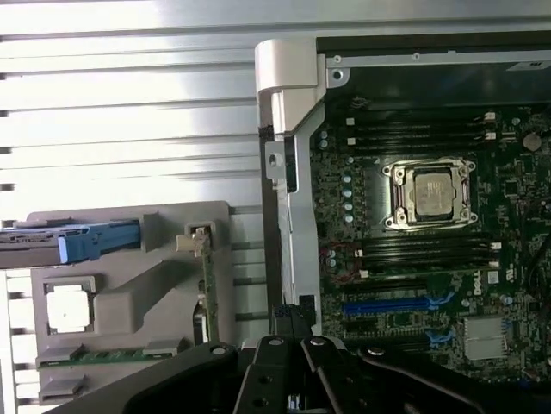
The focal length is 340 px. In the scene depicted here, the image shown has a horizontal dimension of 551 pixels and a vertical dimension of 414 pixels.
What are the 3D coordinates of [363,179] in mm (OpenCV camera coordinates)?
(94, -33, 357)

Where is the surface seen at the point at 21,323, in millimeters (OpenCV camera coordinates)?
(-283, 126, 373)

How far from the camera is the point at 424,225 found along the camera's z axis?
1.186ft

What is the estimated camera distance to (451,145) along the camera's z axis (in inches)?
14.10

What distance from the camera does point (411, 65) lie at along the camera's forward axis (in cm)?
21.0

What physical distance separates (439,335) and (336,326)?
0.366ft

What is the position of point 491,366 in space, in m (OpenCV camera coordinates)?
(0.238, 0.171, 0.369)

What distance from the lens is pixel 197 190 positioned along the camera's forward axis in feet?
1.227

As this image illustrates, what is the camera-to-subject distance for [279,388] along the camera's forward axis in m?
0.080

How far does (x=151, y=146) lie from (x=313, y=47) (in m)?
0.233

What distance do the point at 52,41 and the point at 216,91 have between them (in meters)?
0.188

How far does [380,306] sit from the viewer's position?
0.359m

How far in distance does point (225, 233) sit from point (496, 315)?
307mm

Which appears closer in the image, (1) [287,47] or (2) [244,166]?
(1) [287,47]

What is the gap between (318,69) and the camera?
208mm

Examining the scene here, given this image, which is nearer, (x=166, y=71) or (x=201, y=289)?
(x=201, y=289)

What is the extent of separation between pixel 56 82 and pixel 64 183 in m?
0.111

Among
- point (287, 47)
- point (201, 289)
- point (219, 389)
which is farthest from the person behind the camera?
point (201, 289)

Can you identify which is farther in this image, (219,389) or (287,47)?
(287,47)

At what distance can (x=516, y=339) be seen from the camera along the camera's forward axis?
0.370m

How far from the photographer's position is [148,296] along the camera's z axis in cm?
26.7

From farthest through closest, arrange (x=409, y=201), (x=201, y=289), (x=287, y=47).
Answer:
1. (x=409, y=201)
2. (x=201, y=289)
3. (x=287, y=47)

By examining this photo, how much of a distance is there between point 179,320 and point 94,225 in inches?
6.50
